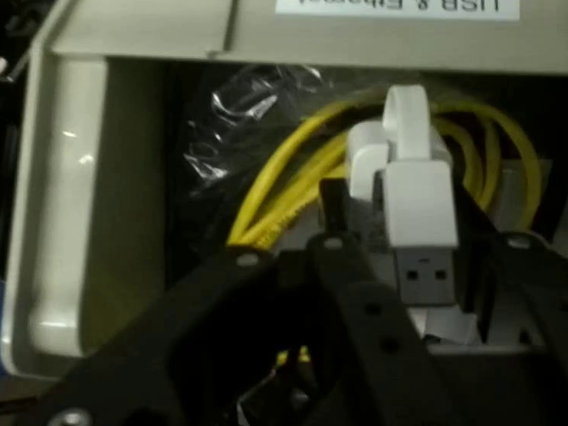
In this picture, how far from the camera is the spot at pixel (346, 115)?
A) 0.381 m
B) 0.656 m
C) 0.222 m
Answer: C)
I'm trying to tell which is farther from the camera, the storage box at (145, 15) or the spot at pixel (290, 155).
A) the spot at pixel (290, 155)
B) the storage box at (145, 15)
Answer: A)
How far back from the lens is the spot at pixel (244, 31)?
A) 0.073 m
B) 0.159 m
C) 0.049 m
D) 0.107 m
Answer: B)
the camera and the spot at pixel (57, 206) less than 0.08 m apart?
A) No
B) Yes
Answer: A)
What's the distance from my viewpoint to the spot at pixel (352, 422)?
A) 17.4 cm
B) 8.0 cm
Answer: B)
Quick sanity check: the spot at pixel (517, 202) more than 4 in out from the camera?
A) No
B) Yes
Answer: B)
